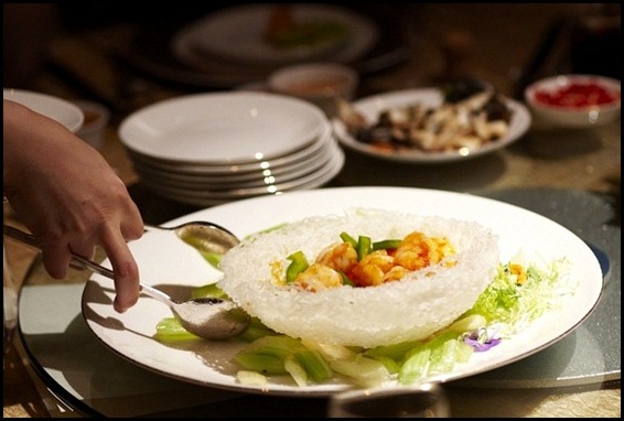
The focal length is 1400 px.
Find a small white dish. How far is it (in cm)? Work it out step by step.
Pixel: (223, 127)
Endpoints: (119, 133), (324, 122)
Apparent span = √((324 - 119)² + (133 - 122)²) = 205 px
Actual span ≈ 19.3 cm
Distance from the camera = focal length × actual span / apparent span = 1400 × 19.3 / 205 = 131.8 cm
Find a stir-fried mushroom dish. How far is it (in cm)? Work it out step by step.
Pixel: (436, 125)
Endpoints: (350, 131), (510, 114)
Apparent span = √((510 - 350)² + (131 - 114)²) = 161 px
Actual span ≈ 15.3 cm
Distance from the camera = focal length × actual span / apparent span = 1400 × 15.3 / 161 = 133.0 cm
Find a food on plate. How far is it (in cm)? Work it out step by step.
Pixel: (355, 303)
Endpoints: (218, 285), (494, 270)
Apparent span = √((494 - 218)² + (285 - 270)²) = 276 px
Actual span ≈ 17.3 cm
Distance from the camera = focal length × actual span / apparent span = 1400 × 17.3 / 276 = 87.8 cm
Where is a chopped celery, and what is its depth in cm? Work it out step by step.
Pixel: (268, 354)
Endpoints: (237, 362), (302, 345)
Apparent span = √((302 - 237)² + (362 - 345)²) = 67 px
Actual span ≈ 4.2 cm
Distance from the camera = focal length × actual span / apparent span = 1400 × 4.2 / 67 = 87.8 cm
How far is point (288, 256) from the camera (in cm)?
95.8
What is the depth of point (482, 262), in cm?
88.7
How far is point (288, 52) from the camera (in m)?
1.756
